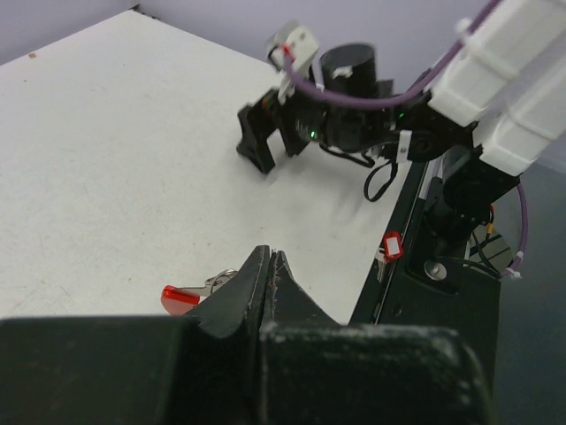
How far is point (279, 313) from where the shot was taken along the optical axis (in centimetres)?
8.0

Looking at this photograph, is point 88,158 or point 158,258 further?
point 88,158

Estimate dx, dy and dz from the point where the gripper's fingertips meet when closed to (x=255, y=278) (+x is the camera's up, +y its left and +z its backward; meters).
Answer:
(-0.002, 0.003, 0.043)

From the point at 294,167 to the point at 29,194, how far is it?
36.2 cm

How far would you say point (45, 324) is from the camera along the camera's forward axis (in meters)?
0.033

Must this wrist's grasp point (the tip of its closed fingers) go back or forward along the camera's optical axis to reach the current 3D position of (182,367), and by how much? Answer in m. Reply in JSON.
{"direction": "back", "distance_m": 0.113}

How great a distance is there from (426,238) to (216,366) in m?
0.475

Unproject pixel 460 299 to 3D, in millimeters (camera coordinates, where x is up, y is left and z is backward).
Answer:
(-104, -224, -432)

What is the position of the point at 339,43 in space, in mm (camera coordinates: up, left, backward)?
(344, -116, -689)

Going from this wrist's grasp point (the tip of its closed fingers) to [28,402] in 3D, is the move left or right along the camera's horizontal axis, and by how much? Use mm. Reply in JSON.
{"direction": "left", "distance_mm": 16}

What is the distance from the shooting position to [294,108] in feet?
1.396

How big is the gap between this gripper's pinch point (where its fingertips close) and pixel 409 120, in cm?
27.3

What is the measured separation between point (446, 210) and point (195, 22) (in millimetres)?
697

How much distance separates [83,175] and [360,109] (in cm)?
37.9

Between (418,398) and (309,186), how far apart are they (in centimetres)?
49.6

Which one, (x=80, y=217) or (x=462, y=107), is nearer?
(x=462, y=107)

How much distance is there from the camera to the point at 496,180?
373mm

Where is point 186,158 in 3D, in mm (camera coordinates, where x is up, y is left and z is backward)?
(88, 143, -524)

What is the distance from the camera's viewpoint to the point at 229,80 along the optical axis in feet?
2.190

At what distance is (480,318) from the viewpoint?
0.420m

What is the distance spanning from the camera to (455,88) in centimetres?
32.3

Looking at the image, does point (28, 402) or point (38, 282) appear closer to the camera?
point (28, 402)

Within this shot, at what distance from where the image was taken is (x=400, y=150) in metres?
0.374

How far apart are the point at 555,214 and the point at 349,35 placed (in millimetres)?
479

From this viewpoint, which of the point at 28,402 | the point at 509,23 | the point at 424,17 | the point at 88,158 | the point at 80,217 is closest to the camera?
the point at 28,402

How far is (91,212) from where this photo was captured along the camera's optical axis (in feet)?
1.453

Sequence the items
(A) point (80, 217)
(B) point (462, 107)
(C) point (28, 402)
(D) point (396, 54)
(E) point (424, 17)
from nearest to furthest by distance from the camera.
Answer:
(C) point (28, 402)
(B) point (462, 107)
(A) point (80, 217)
(E) point (424, 17)
(D) point (396, 54)
